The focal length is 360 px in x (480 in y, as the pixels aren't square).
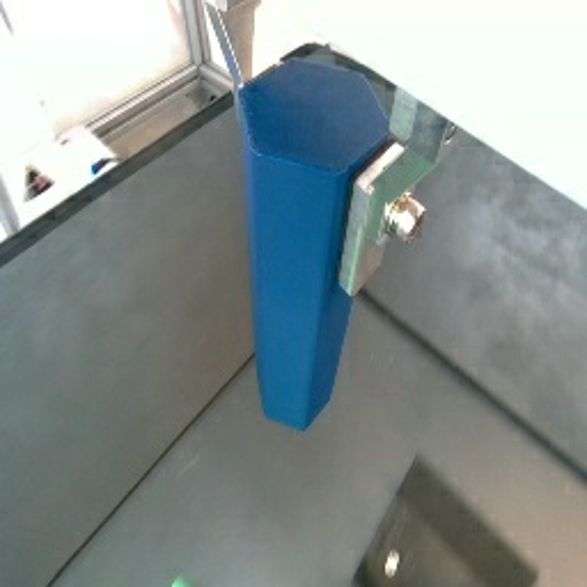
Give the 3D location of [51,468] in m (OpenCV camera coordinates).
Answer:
(-0.225, 0.124, 0.340)

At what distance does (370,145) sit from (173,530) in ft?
1.18

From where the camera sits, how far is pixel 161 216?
0.40m

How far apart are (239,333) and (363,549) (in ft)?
0.73

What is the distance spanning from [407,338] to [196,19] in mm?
741

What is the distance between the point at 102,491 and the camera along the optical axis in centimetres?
36.3

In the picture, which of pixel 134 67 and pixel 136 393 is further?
pixel 134 67

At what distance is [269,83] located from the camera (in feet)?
0.44

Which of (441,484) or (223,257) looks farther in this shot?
(223,257)

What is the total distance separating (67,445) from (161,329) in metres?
0.12

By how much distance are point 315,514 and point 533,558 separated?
0.21m

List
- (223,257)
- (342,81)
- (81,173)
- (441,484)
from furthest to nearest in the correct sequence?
1. (81,173)
2. (223,257)
3. (441,484)
4. (342,81)

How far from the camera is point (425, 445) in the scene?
40.1 cm

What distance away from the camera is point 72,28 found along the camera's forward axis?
71.3 centimetres

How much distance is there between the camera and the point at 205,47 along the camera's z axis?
87.6 centimetres

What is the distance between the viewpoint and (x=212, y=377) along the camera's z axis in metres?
0.43

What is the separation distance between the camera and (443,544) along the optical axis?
34.6 cm

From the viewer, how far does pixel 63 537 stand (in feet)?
1.13

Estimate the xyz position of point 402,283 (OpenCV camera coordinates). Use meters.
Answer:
(0.152, -0.013, 0.471)

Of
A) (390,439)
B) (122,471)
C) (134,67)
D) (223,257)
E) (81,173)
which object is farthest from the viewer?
(134,67)

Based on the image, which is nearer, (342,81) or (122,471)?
(342,81)

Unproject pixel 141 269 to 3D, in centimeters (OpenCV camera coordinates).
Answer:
(-15.7, -2.2, 38.5)

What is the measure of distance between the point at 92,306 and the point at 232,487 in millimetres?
203
